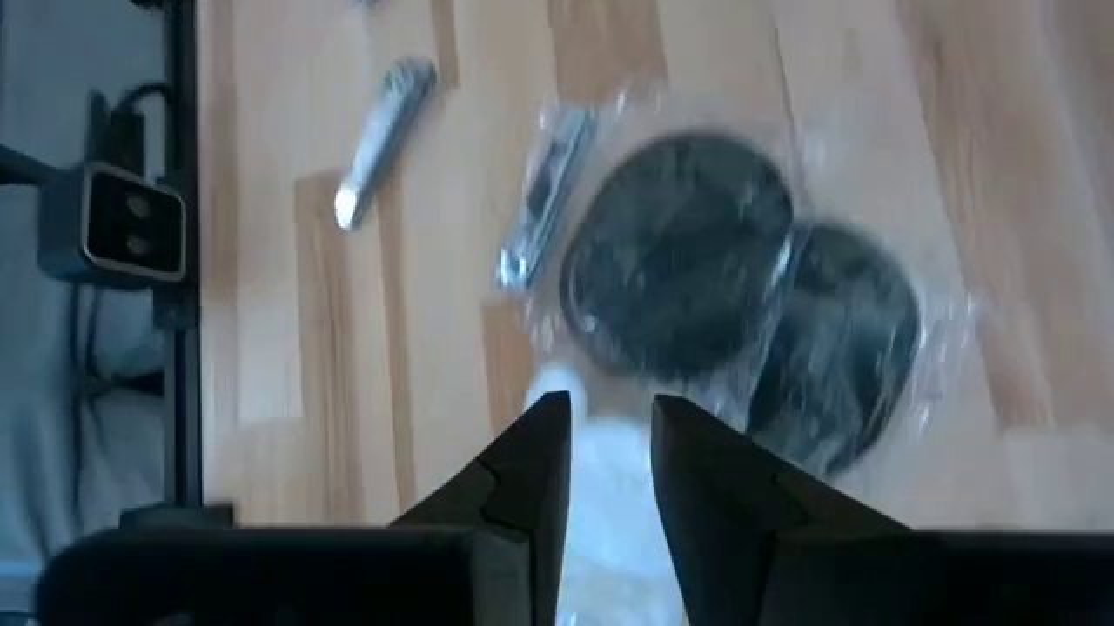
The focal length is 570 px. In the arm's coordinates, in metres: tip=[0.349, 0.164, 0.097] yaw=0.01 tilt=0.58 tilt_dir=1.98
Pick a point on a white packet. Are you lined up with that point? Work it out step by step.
White packet: at (599, 454)
Going straight down, the gripper lands at: (657, 413)
Gap right in the image ≈ -0.017 m
Gap up in the image ≈ -0.014 m
Image right, in the arm's axes = (cos(yaw), sin(yaw)) = (cos(0.01), sin(0.01)) = (1.000, 0.010)
Image up, in the arm's axes = (-sin(yaw), cos(yaw)) = (-0.010, 1.000)
Move = gap right · image right + gap up · image up = -0.017 · (1.000, 0.010) + (-0.014) · (-0.010, 1.000) = (-0.017, -0.014) m
Target = tip + move = (0.349, 0.164) + (-0.017, -0.014) = (0.332, 0.150) m
Distance to move = √((-0.017)² + (-0.014)²) = 0.022 m
Lined up (within 0.02 m)? 0.022 ≥ 0.02, so no
